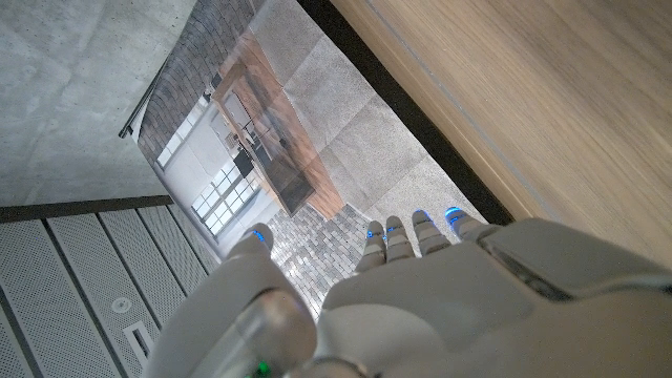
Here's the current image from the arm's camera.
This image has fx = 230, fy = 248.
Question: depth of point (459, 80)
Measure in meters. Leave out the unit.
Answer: 0.332

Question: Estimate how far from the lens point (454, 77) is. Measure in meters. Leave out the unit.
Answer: 0.338

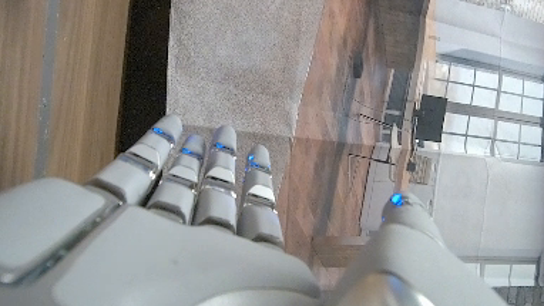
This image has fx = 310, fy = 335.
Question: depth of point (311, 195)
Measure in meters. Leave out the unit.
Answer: 0.527

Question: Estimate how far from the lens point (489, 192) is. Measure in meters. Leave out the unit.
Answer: 0.613

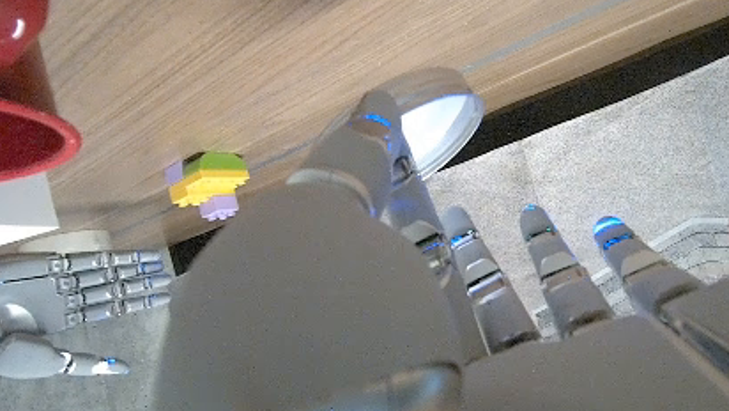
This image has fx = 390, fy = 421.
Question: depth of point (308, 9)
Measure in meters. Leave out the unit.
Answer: 0.272

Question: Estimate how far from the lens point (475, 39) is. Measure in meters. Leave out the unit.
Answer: 0.370

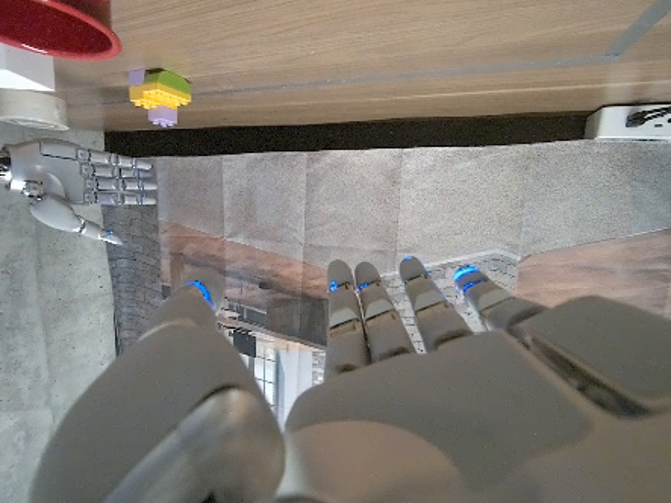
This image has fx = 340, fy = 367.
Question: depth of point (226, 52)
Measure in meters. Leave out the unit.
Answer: 0.423

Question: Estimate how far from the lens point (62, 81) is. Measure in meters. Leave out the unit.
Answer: 0.550

